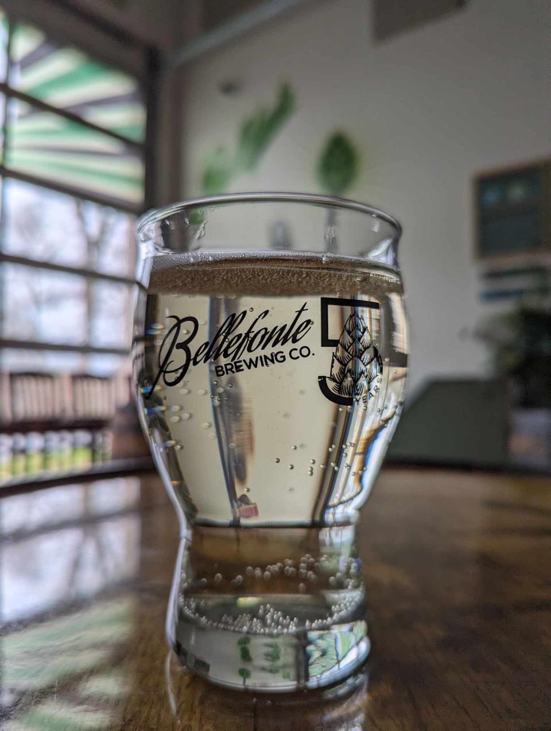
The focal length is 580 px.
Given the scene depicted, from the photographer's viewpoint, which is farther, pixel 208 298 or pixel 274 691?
pixel 208 298

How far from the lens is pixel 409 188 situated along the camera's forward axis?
3338mm

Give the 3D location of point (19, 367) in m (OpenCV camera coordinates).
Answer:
(-1.63, 0.01, 3.68)

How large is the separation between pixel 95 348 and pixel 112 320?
0.99 ft

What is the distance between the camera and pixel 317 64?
378 cm

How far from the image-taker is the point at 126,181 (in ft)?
14.5

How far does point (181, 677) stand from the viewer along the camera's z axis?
0.21 meters

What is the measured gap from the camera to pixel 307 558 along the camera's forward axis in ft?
0.82

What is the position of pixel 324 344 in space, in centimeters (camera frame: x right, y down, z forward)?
(2, -1, 24)

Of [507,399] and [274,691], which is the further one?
[507,399]

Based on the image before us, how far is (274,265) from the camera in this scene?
0.25 m

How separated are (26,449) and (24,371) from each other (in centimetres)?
47

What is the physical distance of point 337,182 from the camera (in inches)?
141

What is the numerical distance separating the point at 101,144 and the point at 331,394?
4.52 m

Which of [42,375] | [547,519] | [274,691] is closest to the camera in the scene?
[274,691]

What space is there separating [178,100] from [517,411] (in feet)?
12.2

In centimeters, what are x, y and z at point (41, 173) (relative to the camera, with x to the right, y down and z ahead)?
(-154, -126, 380)

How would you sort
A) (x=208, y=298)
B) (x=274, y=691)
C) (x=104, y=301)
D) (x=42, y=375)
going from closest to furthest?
(x=274, y=691) → (x=208, y=298) → (x=42, y=375) → (x=104, y=301)

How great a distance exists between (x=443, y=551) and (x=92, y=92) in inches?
176

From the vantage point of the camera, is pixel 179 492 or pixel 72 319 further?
pixel 72 319

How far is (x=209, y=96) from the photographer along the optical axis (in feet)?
14.4

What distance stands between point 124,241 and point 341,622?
446 centimetres

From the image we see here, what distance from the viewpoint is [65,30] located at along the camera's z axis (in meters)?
3.93
